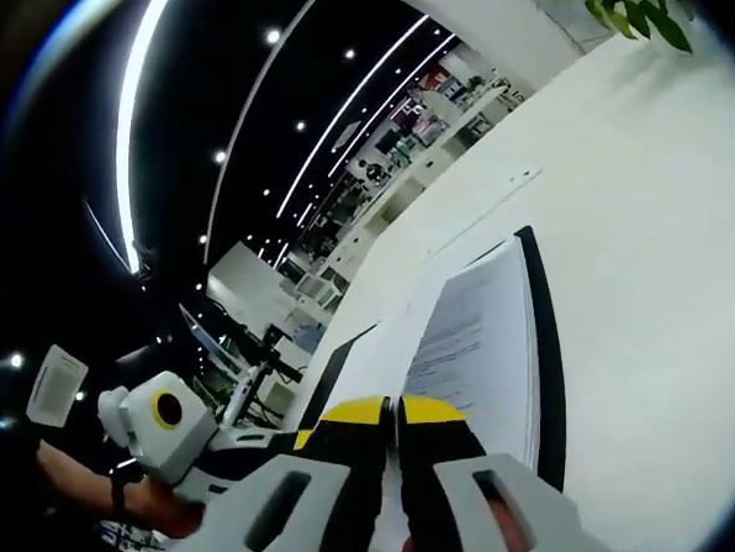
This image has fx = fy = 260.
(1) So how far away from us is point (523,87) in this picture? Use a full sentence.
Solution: The estimated depth of point (523,87) from the camera is 68.2 inches.
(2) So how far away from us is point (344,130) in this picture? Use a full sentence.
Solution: The estimated depth of point (344,130) from the camera is 217.4 inches.
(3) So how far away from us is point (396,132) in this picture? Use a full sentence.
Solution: The estimated depth of point (396,132) from the camera is 193.0 inches.
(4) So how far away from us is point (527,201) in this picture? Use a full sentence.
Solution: The estimated depth of point (527,201) from the camera is 11.2 inches.
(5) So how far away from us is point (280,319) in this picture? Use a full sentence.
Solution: The estimated depth of point (280,319) from the camera is 166.5 inches.
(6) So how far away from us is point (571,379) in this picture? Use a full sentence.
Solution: The estimated depth of point (571,379) from the camera is 4.4 inches.
